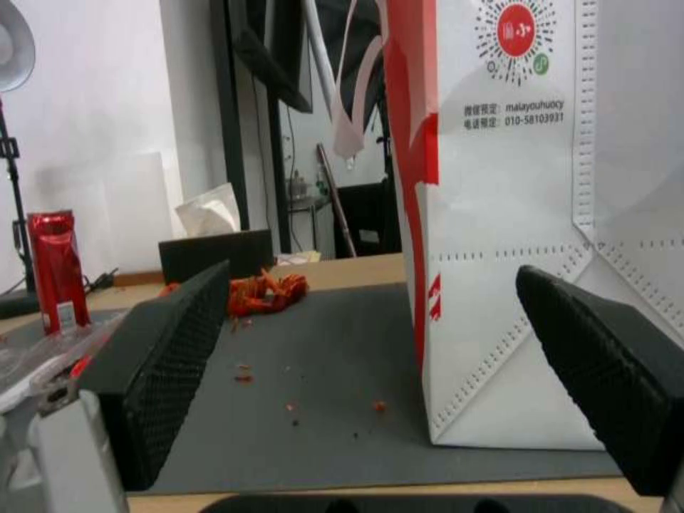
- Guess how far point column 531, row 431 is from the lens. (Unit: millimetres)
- 232 mm.
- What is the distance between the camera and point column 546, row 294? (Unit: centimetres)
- 10.3 cm.
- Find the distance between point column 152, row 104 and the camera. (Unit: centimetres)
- 82.8 cm.
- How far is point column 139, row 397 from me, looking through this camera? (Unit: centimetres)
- 7.6 cm.
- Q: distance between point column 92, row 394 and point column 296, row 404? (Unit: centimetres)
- 26.0 cm.
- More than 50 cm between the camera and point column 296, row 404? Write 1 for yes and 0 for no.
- 0
